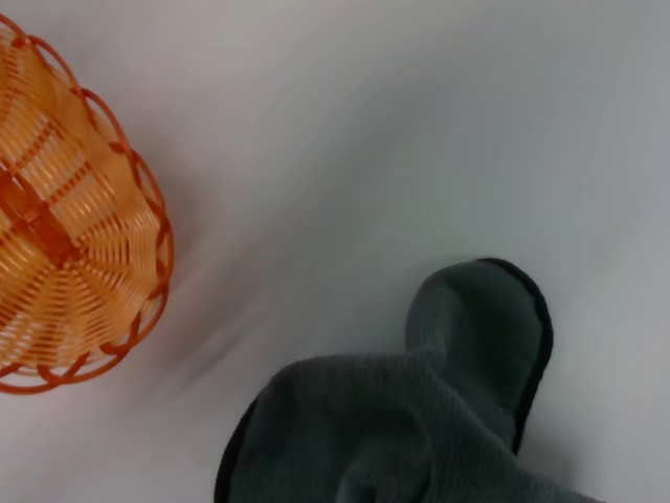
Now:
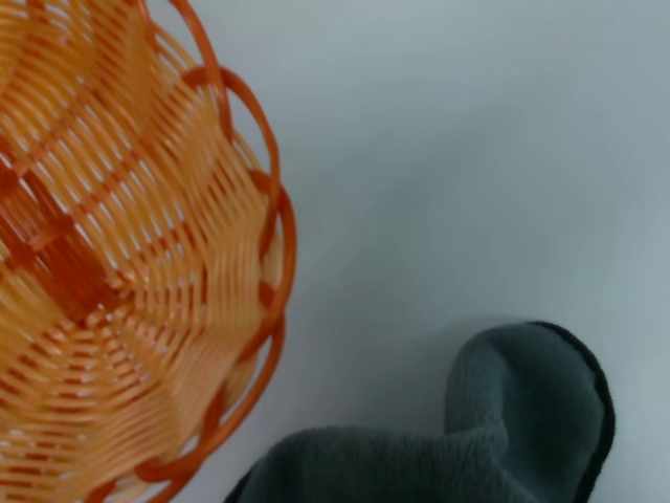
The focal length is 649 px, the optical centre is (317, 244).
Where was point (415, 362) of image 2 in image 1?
[385, 296]
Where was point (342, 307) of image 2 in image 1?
[322, 256]
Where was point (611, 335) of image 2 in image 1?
[550, 260]
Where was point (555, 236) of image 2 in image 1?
[498, 180]
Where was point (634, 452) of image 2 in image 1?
[572, 355]
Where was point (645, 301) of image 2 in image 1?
[578, 229]
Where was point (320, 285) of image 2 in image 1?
[302, 239]
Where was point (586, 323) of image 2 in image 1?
[528, 252]
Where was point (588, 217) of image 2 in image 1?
[527, 161]
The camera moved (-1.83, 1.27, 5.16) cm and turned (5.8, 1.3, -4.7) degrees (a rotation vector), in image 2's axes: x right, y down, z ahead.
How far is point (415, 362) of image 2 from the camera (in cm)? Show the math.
Same point in image 1: (385, 296)
Lens distortion: small
With the camera's turn undone = (385, 296) rotated by (-5.8, -1.3, 4.7) degrees = (364, 368)
Disparity in x = 364 - 415 = -51 px
Pixels from centre = 364 - 317 = 47 px
Depth = (focal length · move right - pixels from centre · move ahead) / disparity = (649 · (-1.83) - 47 · 5.16) / (-51) = (-1187.67 - 242.52) / (-51) = -1430.19 / (-51) = 28.0 cm
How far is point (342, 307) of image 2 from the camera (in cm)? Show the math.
Same point in image 1: (322, 256)
Lens distortion: small
With the camera's turn undone = (322, 256) rotated by (-5.8, -1.3, 4.7) degrees = (304, 322)
Disparity in x = 304 - 342 = -38 px
Pixels from centre = 304 - 317 = -13 px
Depth = (focal length · move right - pixels from centre · move ahead) / disparity = (649 · (-1.83) - (-13) · 5.16) / (-38) = (-1187.67 - (-67.08)) / (-38) = -1120.59 / (-38) = 29.5 cm
